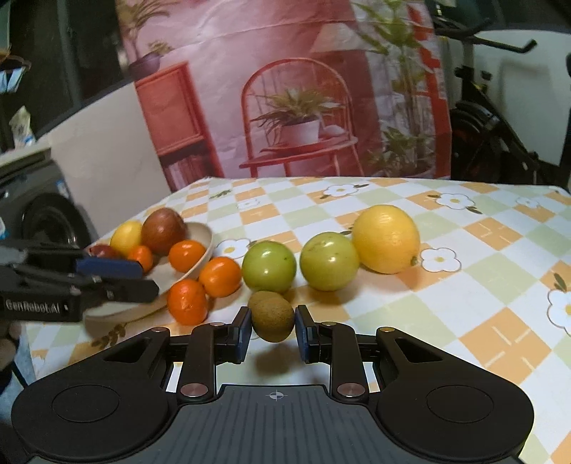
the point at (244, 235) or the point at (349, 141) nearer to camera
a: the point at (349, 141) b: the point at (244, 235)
b
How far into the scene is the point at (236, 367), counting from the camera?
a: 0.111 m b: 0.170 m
b
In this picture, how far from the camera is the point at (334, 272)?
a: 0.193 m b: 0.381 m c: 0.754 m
a
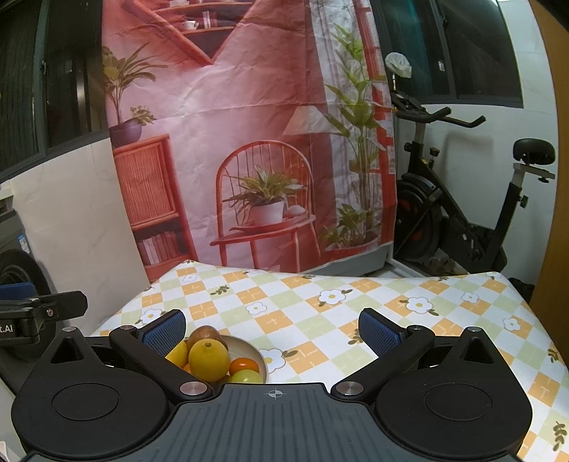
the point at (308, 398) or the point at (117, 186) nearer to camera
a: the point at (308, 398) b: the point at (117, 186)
a
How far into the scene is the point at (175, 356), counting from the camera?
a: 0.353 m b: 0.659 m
a
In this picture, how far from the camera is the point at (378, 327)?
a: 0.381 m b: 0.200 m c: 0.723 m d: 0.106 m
d
